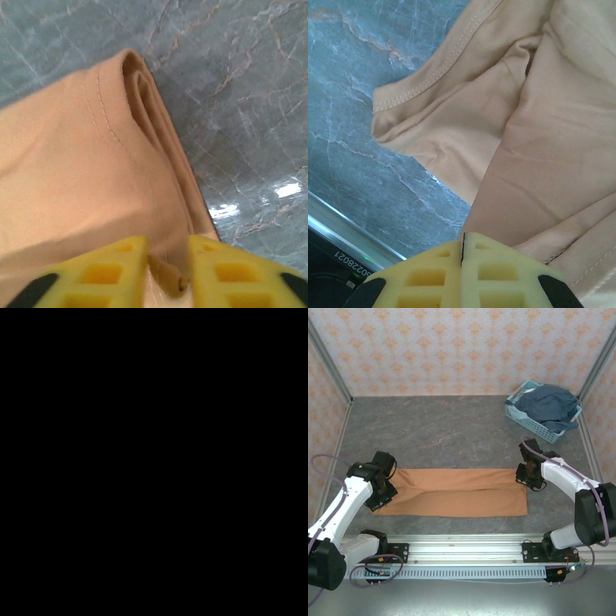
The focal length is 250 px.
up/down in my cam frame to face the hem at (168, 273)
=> Down
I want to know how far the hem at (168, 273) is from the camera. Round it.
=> 10 centimetres
